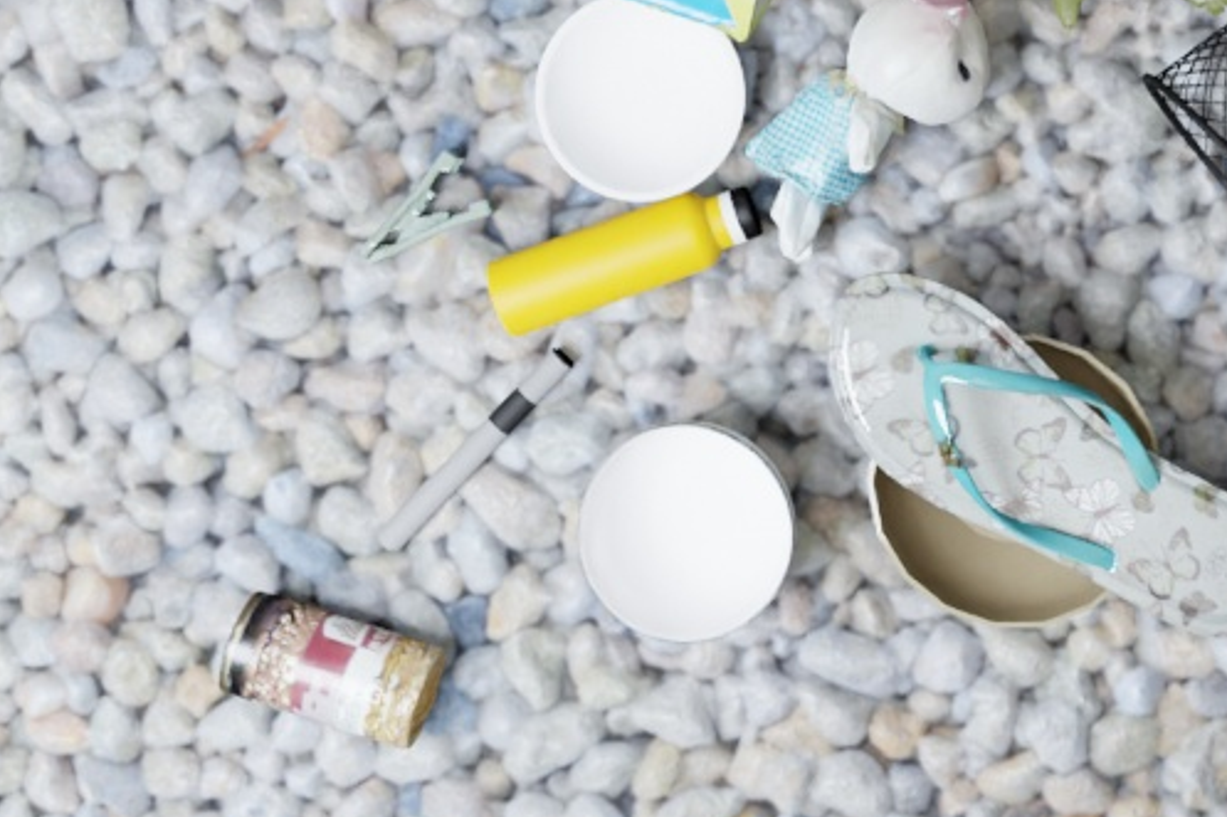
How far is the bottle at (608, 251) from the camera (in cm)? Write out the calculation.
Opposite edges: (492, 303), (758, 209)
True size across the view: about 15.0 cm
Apparent size = sqrt((758 - 492)^2 + (303 - 209)^2) = 282 px
Focal length: about 2270 px
Distance from the camera = focal length * true size / apparent size = 2270 * 15.0 / 282 = 120.7 cm
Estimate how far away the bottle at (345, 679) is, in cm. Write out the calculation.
Opposite edges: (229, 632), (435, 699)
True size across the view: about 11.5 cm
Apparent size = sqrt((435 - 229)^2 + (699 - 632)^2) = 217 px
Distance from the camera = focal length * true size / apparent size = 2270 * 11.5 / 217 = 120.3 cm
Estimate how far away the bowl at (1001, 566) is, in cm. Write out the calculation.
Opposite edges: (914, 587), (1141, 403)
True size across the view: about 15.4 cm
Apparent size = sqrt((1141 - 914)^2 + (587 - 403)^2) = 292 px
Distance from the camera = focal length * true size / apparent size = 2270 * 15.4 / 292 = 119.7 cm
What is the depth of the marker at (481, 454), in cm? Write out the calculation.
Opposite edges: (573, 350), (384, 548)
True size across the view: about 14.8 cm
Apparent size = sqrt((573 - 384)^2 + (548 - 350)^2) = 274 px
Distance from the camera = focal length * true size / apparent size = 2270 * 14.8 / 274 = 122.6 cm
